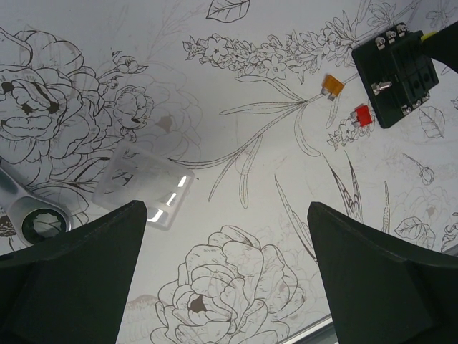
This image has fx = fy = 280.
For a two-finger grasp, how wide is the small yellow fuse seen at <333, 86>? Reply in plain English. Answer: That'd be about 1.8 cm.
